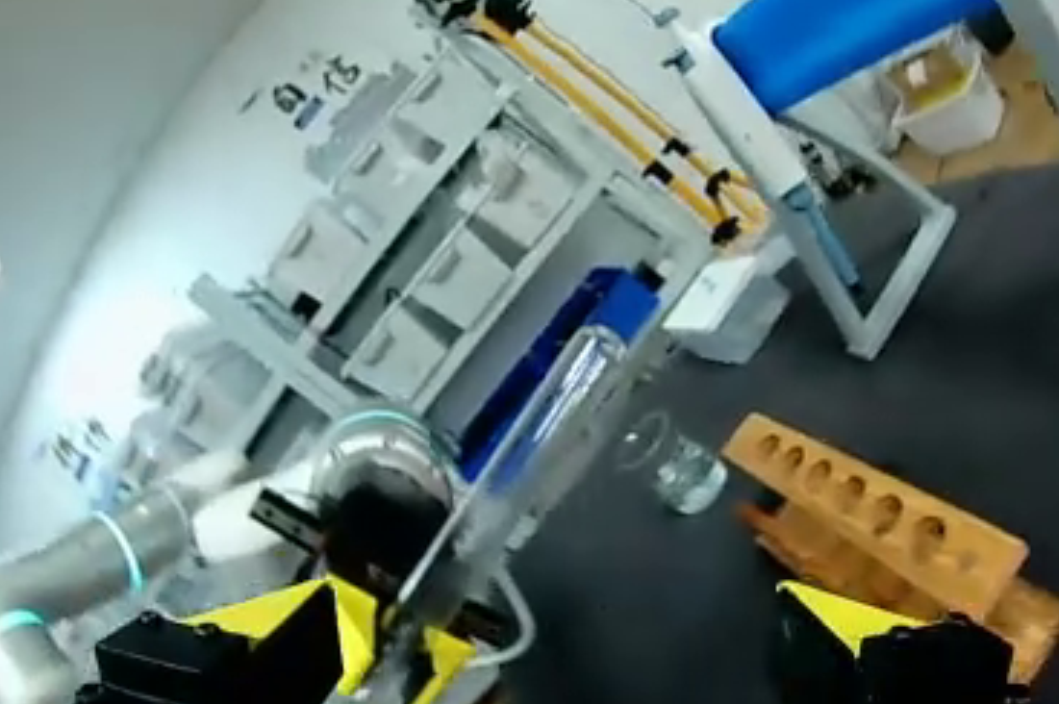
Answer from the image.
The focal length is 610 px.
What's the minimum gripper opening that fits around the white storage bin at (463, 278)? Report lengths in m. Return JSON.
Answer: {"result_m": 0.223}
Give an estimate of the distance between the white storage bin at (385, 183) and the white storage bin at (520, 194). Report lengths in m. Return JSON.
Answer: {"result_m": 0.450}
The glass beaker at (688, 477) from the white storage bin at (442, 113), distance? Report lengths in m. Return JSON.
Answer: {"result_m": 1.676}
